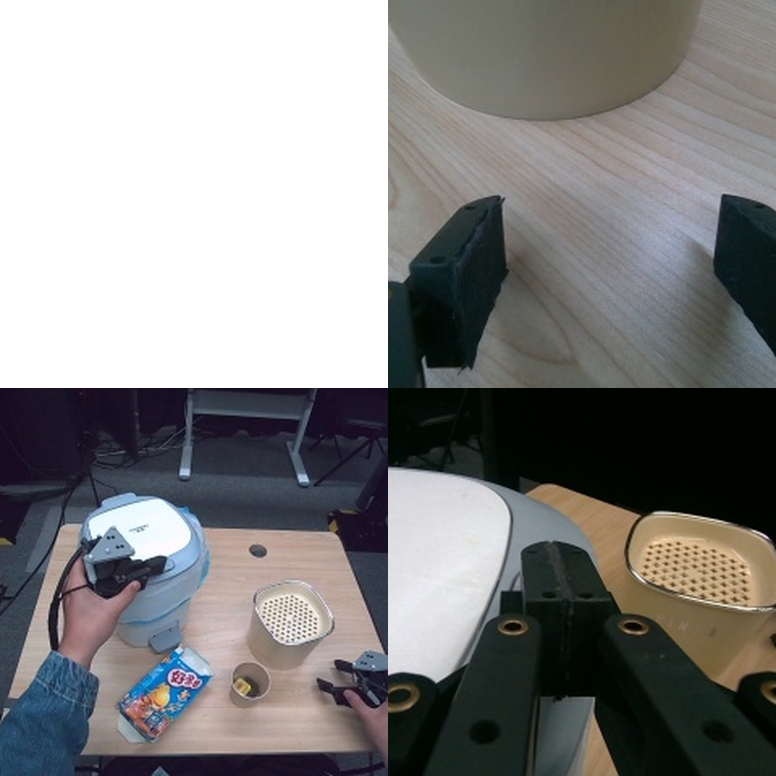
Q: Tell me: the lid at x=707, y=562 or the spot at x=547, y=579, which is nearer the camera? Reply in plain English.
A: Of the two, the lid at x=707, y=562 and the spot at x=547, y=579, the one nearest the camera is the spot at x=547, y=579.
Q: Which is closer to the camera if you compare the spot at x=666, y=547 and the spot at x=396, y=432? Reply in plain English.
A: Between the spot at x=666, y=547 and the spot at x=396, y=432, the lens is nearest to the spot at x=666, y=547.
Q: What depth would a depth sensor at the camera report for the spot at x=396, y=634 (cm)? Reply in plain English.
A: The image puts the spot at x=396, y=634 at a depth of 10.0 centimeters.
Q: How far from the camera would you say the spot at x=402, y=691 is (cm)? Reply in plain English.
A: The distance between the lens and the spot at x=402, y=691 is 5.7 centimeters.
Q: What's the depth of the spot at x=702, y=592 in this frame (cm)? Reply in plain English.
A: The depth of the spot at x=702, y=592 is 35.5 centimeters.
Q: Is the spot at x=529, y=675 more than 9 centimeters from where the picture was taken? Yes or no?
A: No
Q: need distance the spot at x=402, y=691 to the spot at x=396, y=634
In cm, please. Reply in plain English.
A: The real-world distance between the spot at x=402, y=691 and the spot at x=396, y=634 is approximately 5.0 centimeters.
